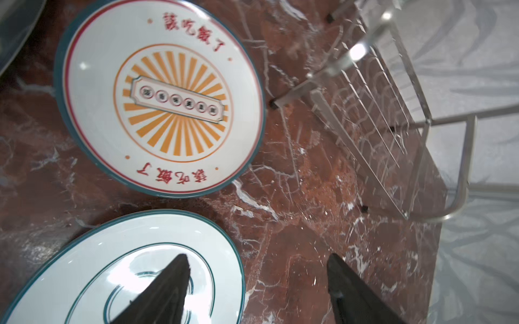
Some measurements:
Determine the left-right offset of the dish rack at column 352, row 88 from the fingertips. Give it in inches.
8.2in right, more or less.
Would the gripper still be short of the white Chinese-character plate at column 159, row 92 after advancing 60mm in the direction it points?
Yep
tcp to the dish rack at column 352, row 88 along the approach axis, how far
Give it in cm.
The dish rack at column 352, row 88 is 35.5cm ahead.
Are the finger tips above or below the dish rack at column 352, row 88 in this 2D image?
In the 2D image, the finger tips are below the dish rack at column 352, row 88.
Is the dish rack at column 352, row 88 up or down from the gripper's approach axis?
Move the gripper up.
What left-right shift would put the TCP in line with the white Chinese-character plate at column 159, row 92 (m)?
About 0.105m left.
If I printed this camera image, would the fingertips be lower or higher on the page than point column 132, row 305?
In the camera image, the fingertips appear higher than point column 132, row 305.
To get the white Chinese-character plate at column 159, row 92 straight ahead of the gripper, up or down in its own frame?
You'd move up.
